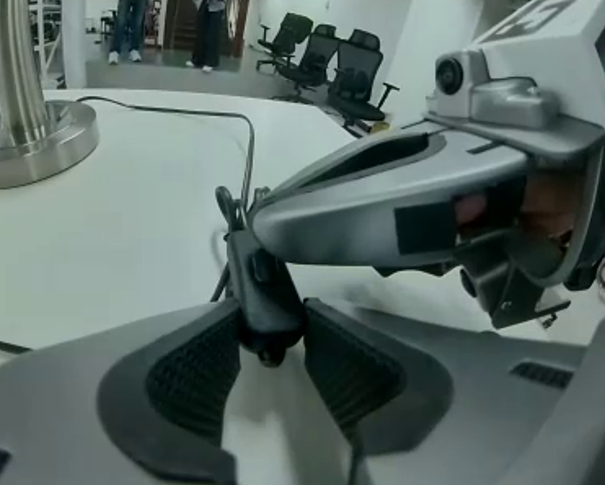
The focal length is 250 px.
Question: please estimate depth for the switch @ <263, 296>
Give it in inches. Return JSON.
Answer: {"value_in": 4.2}

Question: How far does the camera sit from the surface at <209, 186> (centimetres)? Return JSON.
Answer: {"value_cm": 20.7}

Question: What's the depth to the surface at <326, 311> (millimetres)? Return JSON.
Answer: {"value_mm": 99}

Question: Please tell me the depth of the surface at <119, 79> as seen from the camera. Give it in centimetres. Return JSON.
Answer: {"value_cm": 201.3}

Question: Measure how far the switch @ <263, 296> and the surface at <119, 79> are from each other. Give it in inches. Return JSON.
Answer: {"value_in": 135.8}

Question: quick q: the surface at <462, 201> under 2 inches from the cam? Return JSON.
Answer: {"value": false}

